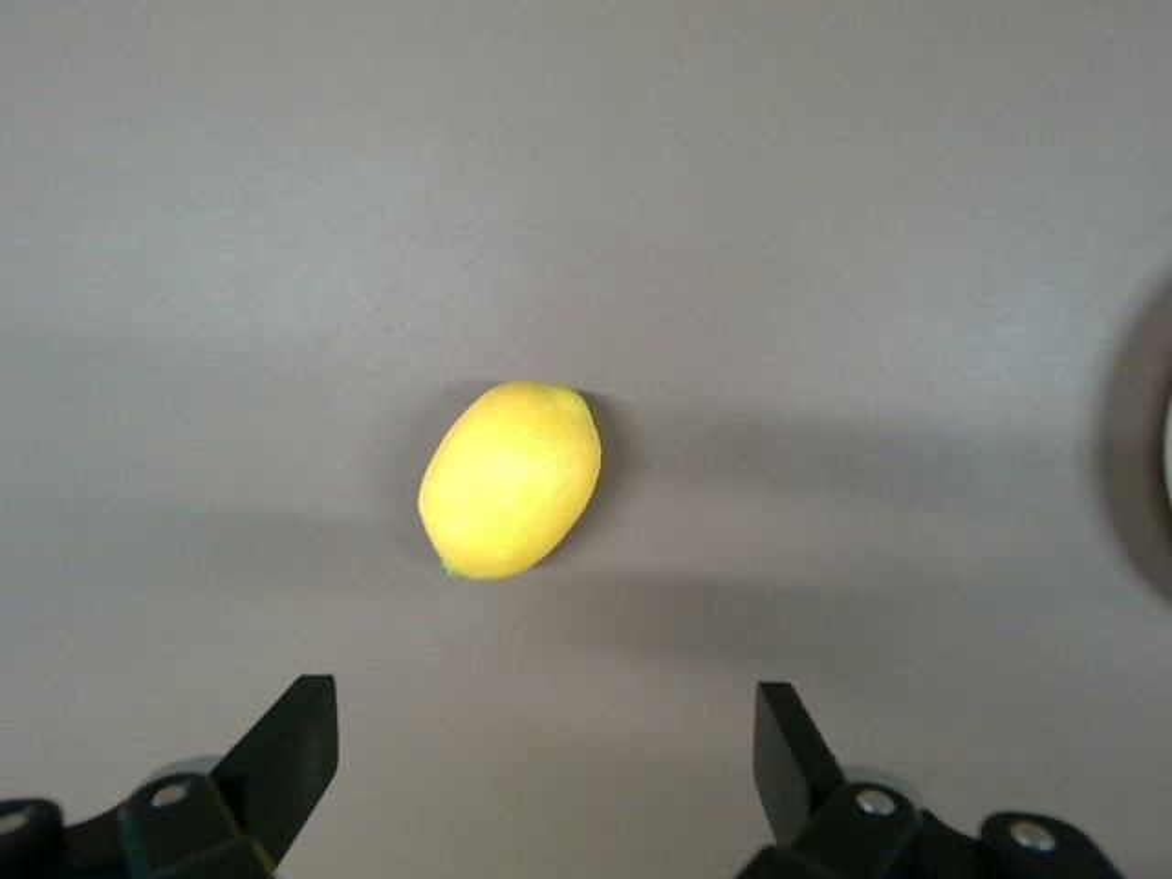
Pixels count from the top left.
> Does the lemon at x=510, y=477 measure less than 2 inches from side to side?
no
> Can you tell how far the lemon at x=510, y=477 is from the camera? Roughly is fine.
Looks like 27 centimeters.
